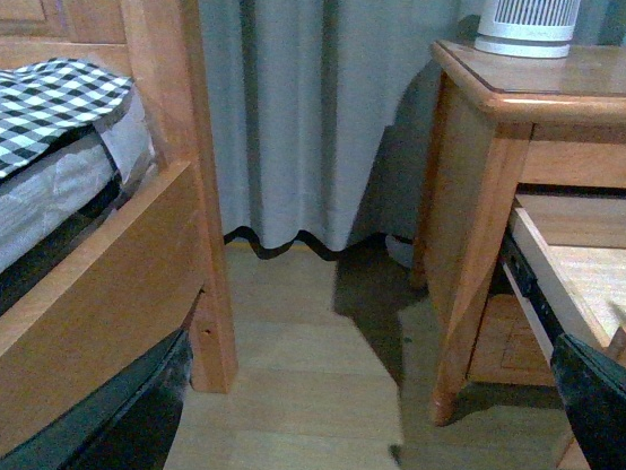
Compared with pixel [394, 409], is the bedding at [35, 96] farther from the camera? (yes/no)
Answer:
No
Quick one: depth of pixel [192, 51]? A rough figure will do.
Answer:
49 centimeters or so.
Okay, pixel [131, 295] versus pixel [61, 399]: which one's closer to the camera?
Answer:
Pixel [61, 399] is in front.
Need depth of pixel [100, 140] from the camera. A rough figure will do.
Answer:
That's 40 centimeters.
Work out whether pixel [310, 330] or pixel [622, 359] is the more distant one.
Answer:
That would be pixel [310, 330].
